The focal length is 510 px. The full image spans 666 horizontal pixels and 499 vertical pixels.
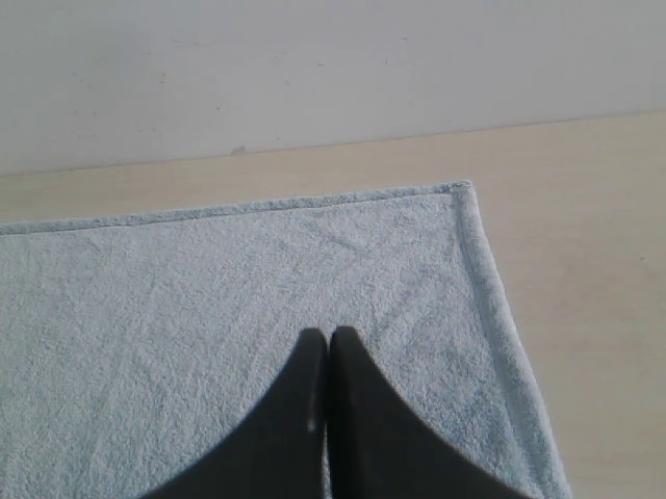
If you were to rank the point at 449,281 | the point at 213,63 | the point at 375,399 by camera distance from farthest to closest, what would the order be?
the point at 213,63
the point at 449,281
the point at 375,399

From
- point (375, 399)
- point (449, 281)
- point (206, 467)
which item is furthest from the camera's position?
point (449, 281)

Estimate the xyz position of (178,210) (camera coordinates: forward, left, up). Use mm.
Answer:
(576, 171, 18)

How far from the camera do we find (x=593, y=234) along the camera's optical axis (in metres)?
0.434

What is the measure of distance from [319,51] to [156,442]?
47.0 centimetres

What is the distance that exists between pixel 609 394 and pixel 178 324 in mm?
308

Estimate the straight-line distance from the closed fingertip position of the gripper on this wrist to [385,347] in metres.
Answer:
0.252

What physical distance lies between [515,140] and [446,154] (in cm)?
8.3

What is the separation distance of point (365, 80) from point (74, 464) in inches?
19.65

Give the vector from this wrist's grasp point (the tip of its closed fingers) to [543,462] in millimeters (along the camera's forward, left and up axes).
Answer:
(163, -117, -97)

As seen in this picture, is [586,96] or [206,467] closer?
[206,467]

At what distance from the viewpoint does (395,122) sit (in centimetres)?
66.2

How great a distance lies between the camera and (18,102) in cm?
71.7

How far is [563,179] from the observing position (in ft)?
1.686

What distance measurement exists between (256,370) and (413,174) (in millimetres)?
302

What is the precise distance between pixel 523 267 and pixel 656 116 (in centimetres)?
32.9

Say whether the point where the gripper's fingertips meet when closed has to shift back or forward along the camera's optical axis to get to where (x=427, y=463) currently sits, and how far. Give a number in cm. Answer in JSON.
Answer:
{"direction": "back", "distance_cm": 5.3}

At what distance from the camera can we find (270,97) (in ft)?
2.189

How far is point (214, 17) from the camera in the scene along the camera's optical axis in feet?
2.036

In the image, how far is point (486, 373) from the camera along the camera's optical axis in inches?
13.07

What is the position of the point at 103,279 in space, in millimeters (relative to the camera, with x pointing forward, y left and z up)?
(487, 214, -50)

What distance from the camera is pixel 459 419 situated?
0.309 metres

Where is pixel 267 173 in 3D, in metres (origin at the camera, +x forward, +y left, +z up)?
(0.638, 0.079, 0.067)

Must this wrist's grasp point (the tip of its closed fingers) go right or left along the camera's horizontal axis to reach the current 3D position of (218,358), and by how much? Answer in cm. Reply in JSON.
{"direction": "left", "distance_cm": 8.2}

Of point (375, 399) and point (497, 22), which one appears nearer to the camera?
point (375, 399)

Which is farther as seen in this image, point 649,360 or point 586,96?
point 586,96

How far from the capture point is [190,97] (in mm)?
682
